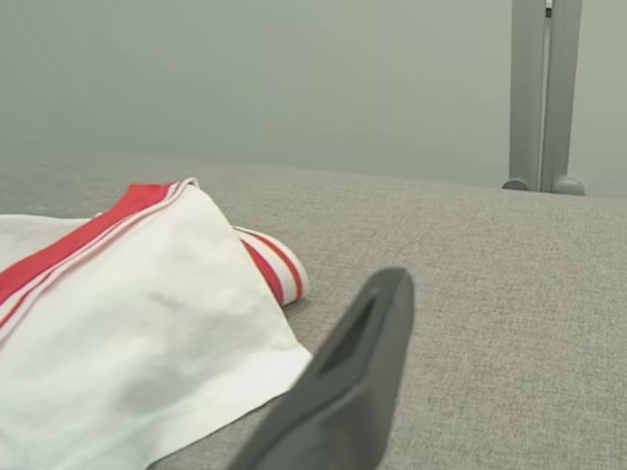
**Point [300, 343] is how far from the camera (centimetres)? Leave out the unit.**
32.3

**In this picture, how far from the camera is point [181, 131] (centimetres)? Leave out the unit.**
93.5

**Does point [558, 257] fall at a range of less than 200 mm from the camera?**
No

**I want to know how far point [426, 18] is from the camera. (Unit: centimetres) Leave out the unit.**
73.6

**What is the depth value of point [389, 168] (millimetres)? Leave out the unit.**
839

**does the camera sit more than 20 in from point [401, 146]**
Yes

